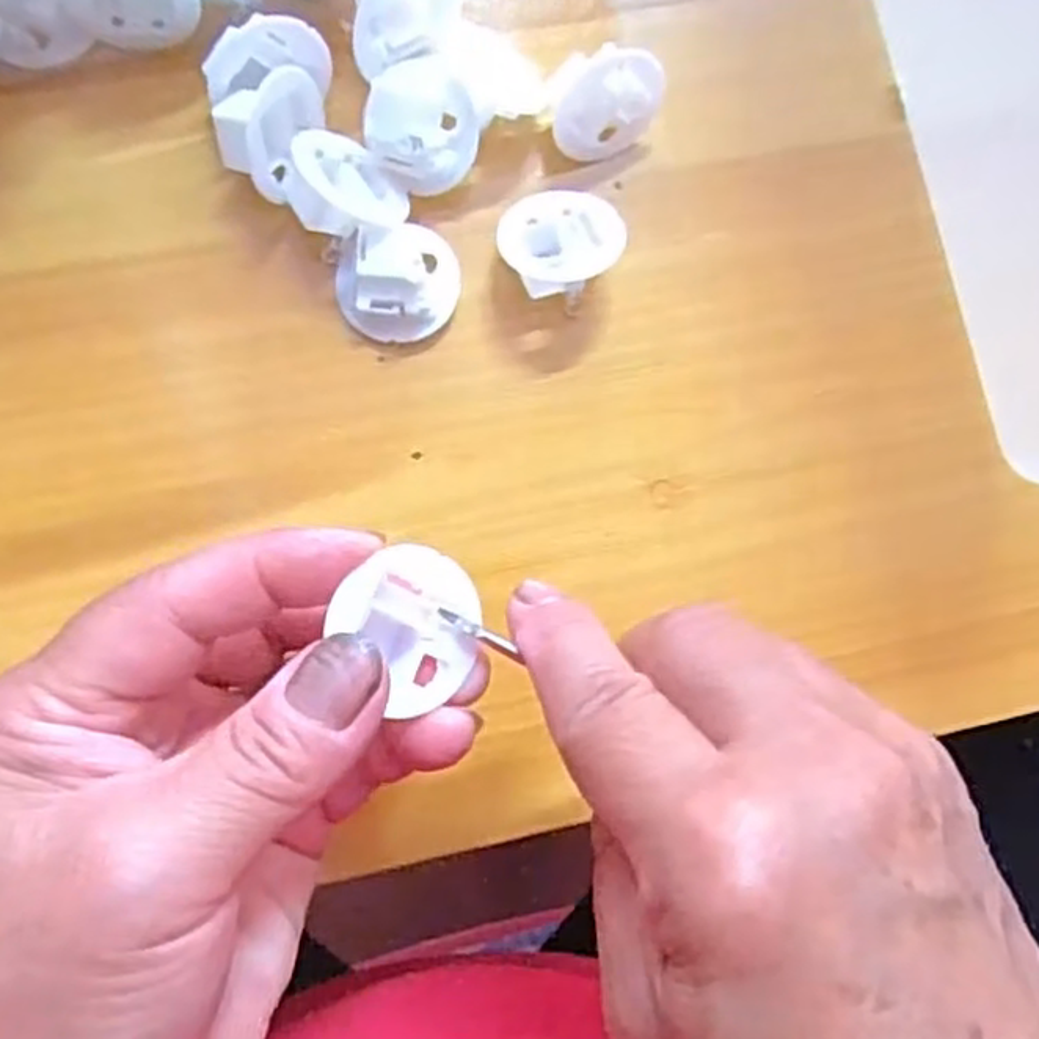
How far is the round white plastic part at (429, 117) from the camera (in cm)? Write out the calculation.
Edges: (425, 56), (425, 197)
Physical size ≈ 3.8 cm
Apparent size = 197 - 56 = 141 px
Focal length ≈ 1020 px
Distance = focal length × physical size / apparent size = 1020 × 3.8 / 141 = 27.5 cm
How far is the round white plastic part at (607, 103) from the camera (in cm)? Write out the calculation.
Edges: (607, 44), (607, 159)
Physical size ≈ 3.1 cm
Apparent size = 159 - 44 = 115 px
Distance = focal length × physical size / apparent size = 1020 × 3.1 / 115 = 27.5 cm
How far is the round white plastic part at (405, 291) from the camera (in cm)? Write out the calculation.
Edges: (334, 284), (461, 284)
Physical size ≈ 3.4 cm
Apparent size = 461 - 334 = 127 px
Distance = focal length × physical size / apparent size = 1020 × 3.4 / 127 = 27.3 cm
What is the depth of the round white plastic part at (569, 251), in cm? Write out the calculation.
Edges: (495, 243), (627, 243)
Physical size ≈ 3.6 cm
Apparent size = 627 - 495 = 132 px
Distance = focal length × physical size / apparent size = 1020 × 3.6 / 132 = 27.8 cm
